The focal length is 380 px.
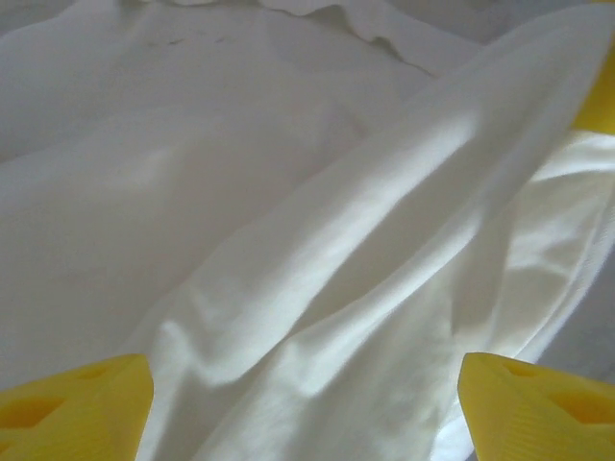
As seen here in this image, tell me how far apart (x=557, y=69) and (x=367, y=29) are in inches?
9.70

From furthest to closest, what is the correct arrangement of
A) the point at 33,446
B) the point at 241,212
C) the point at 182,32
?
the point at 182,32 > the point at 241,212 > the point at 33,446

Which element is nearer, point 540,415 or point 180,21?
point 540,415

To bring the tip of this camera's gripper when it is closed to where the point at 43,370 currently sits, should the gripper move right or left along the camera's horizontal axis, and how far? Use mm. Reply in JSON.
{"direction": "left", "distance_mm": 121}

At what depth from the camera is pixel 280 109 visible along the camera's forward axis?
258 mm

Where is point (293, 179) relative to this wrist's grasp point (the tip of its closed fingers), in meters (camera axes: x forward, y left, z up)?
(0.150, 0.006, 0.069)

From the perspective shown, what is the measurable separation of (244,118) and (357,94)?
87 mm

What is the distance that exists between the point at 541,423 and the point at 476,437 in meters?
0.028

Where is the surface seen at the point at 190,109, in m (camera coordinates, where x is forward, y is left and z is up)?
(0.242, 0.071, 0.079)

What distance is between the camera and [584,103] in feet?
0.284

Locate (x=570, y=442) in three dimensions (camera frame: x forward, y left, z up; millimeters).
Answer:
(58, -41, -32)

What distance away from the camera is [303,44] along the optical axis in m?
0.280

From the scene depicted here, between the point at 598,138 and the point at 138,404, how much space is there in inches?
5.13

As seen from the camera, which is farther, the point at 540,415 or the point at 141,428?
the point at 141,428

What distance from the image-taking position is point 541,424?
0.064 metres

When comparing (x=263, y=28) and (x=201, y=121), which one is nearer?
(x=201, y=121)

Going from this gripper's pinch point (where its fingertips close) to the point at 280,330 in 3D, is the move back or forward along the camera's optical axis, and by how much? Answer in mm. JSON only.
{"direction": "forward", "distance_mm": 35}

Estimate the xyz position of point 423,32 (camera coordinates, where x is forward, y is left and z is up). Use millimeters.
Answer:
(316, -103, 169)

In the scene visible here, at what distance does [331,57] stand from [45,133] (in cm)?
19.6

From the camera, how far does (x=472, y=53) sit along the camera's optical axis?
1.062ft

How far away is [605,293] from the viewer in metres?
0.281

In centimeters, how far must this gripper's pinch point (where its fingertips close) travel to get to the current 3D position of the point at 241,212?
14.3

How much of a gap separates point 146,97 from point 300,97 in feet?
0.332

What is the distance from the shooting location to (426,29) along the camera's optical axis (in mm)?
318

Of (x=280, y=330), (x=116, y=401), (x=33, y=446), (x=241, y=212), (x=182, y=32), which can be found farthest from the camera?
(x=182, y=32)

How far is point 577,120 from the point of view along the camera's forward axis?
0.089 meters

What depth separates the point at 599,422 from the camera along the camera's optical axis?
0.213 ft
